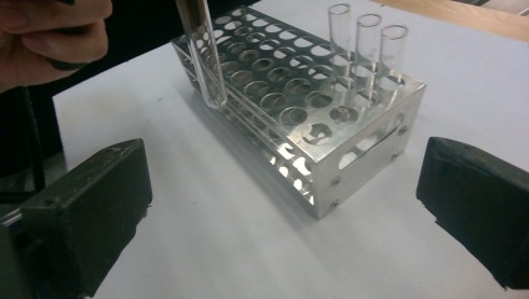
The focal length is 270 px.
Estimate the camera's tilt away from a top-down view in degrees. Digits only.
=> 42
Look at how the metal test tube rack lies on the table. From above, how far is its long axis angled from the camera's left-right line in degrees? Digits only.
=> 55
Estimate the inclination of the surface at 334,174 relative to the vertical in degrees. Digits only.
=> 2
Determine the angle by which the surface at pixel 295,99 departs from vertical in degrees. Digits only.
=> 90
